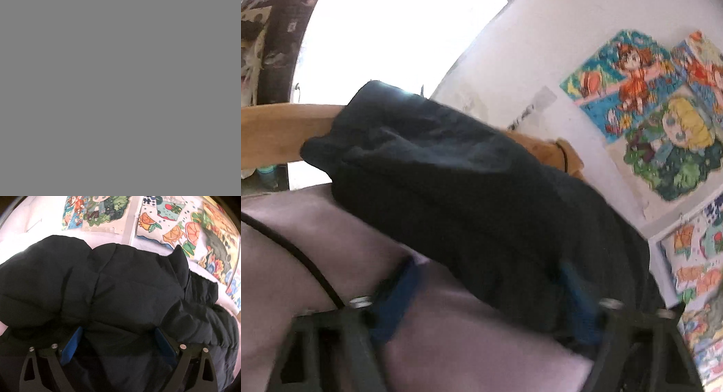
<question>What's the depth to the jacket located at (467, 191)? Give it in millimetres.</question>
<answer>about 106 millimeters</answer>
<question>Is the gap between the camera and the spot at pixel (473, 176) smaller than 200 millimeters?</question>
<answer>yes</answer>
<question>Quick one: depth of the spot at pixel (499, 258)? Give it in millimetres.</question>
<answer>about 103 millimeters</answer>
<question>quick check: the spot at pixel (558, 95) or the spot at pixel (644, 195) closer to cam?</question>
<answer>the spot at pixel (644, 195)</answer>
